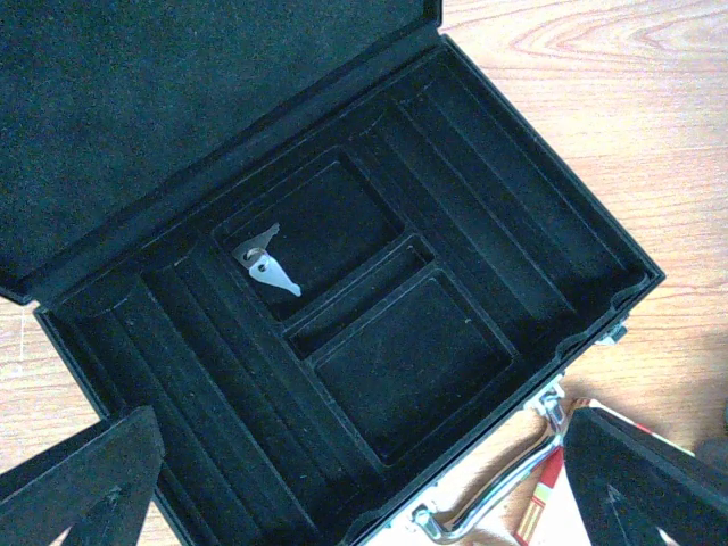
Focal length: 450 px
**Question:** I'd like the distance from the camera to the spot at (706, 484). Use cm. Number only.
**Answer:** 6.0

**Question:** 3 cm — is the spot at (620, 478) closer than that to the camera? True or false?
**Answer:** false

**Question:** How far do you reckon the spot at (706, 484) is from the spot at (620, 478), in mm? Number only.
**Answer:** 16

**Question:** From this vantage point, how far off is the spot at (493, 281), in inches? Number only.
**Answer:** 10.7

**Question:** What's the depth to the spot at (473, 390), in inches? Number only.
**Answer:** 9.9

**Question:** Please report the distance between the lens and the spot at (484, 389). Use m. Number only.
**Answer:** 0.245

